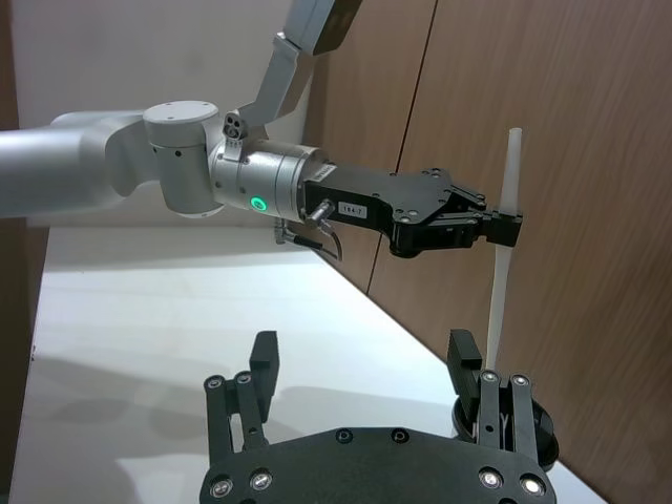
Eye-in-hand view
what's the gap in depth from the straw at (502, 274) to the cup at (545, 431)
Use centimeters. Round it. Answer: 5 cm
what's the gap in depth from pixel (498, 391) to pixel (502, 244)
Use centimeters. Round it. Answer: 12 cm
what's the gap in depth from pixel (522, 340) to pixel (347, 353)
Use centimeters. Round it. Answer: 8 cm
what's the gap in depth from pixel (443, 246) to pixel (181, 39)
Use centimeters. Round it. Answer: 52 cm
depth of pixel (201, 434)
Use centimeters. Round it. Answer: 41 cm
